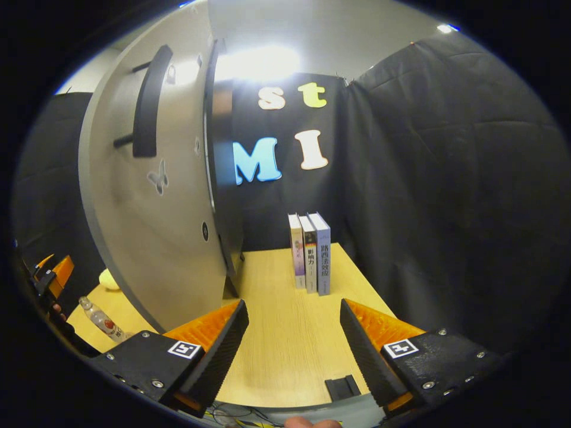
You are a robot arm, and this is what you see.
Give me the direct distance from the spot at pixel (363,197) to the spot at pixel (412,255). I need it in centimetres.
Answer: About 47 cm apart.
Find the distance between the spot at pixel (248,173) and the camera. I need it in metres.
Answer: It's roughly 1.07 m from the lens.
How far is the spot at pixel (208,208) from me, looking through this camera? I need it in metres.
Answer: About 0.41 m.
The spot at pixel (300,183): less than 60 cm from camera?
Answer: no
